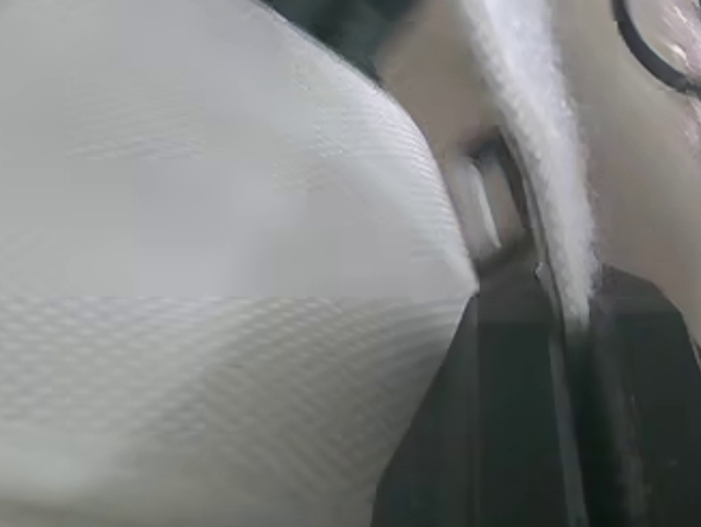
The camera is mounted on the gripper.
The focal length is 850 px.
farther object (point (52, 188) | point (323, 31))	point (323, 31)
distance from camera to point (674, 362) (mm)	66
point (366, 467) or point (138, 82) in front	point (366, 467)
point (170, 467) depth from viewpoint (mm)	74
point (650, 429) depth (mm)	61
